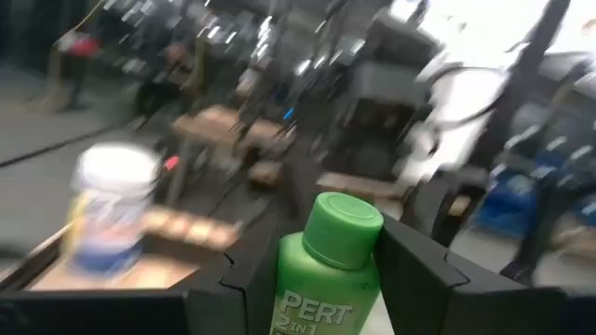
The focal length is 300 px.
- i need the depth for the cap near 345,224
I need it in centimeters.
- 9 cm
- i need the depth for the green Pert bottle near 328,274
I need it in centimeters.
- 9 cm
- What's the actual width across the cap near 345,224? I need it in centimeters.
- 2 cm
